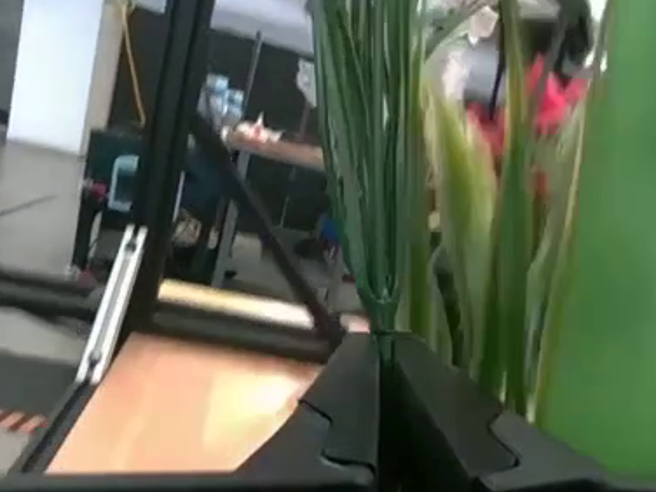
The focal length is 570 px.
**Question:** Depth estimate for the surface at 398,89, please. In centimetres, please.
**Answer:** 10.3 centimetres from the camera.

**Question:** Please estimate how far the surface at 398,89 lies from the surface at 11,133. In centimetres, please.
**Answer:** Roughly 555.4 centimetres in a straight line.

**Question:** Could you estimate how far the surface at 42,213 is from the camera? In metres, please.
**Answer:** 3.850 metres or so.

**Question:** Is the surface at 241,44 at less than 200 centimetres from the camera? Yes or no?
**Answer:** No.

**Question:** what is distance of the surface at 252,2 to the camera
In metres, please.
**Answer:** Close to 4.570 metres.

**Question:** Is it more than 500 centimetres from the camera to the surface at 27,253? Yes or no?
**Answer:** No.

